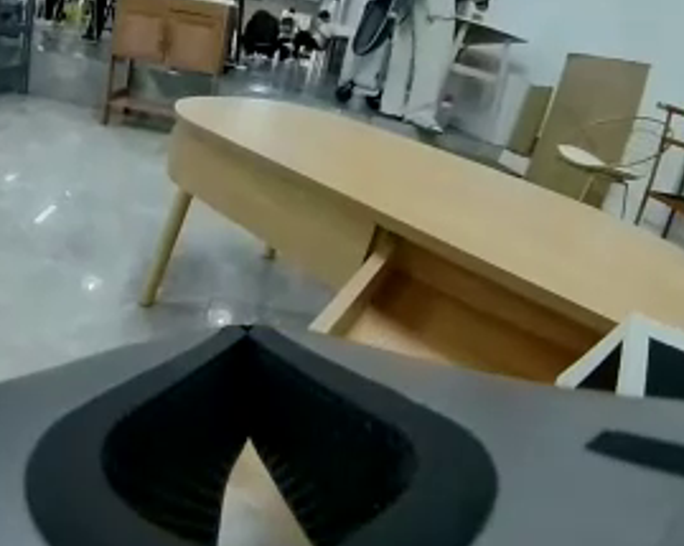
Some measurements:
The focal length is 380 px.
closest to lens, the table seen at [453, 191] or point [156, 331] = table seen at [453, 191]
farther item, point [280, 275] vs point [202, 135] = point [280, 275]
point [237, 318] range from camera (cm) = 86
which nearer point [484, 90] vs point [578, 8] = point [578, 8]
point [425, 46] observed depth (cm) = 209
Euclidean the table seen at [453, 191]–point [156, 331] (cm) = 61
